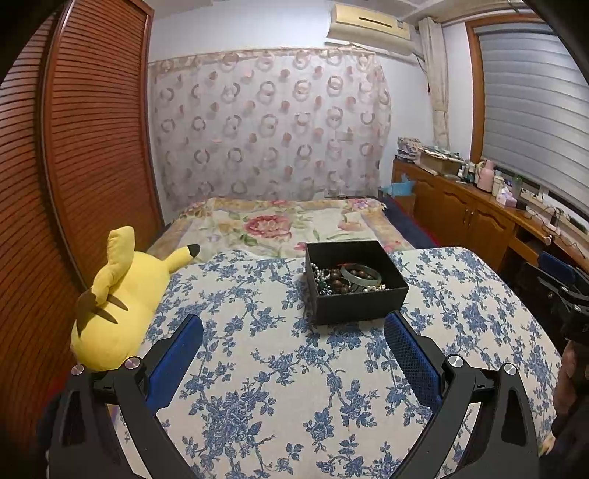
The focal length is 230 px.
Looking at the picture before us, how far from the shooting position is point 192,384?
0.212 metres

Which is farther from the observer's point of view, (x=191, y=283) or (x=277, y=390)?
(x=191, y=283)

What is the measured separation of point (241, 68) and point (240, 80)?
12.5 cm

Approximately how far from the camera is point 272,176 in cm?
207.5

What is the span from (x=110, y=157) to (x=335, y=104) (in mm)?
1881

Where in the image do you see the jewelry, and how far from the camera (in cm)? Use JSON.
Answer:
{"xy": [348, 275], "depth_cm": 34.5}

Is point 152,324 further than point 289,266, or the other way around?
point 289,266

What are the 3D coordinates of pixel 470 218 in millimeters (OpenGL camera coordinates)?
(1212, 223, -1200)

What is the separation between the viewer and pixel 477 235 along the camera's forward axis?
3.756ft

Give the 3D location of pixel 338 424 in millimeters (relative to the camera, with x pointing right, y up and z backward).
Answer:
(45, -176, -178)

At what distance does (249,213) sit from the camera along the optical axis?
1.360m

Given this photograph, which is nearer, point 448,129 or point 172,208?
point 448,129

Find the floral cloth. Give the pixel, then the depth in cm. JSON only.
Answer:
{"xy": [276, 369], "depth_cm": 23.9}

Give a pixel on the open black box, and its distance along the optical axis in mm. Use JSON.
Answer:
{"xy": [359, 308], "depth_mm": 281}

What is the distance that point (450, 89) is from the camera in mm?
1374

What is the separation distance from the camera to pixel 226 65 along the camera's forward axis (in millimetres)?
1464

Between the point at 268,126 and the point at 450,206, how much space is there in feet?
5.500

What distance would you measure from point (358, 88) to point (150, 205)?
2.008m

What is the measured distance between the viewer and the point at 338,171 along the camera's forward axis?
2.113m

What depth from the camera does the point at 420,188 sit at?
5.712 ft
